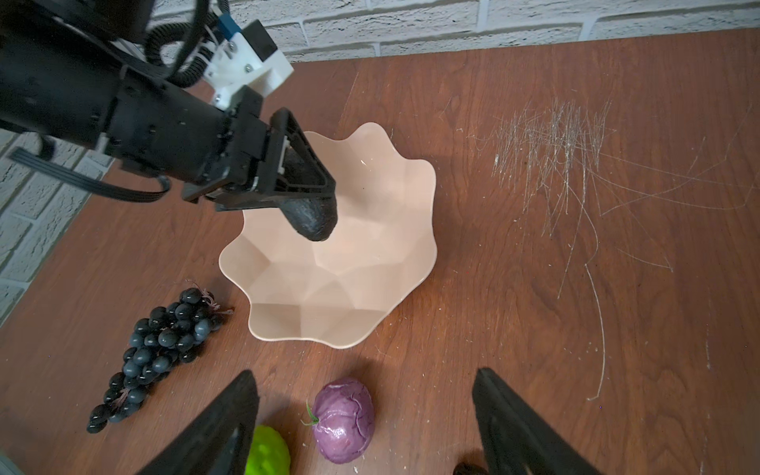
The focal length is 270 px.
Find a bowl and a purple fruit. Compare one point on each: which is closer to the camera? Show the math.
Bowl: at (325, 289), depth ~ 31.3 cm
Purple fruit: at (341, 424), depth ~ 22.4 cm
Depths: 22.4 < 31.3
Closer: purple fruit
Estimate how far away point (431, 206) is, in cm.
27.7
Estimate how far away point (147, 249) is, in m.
0.445
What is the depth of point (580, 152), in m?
0.316
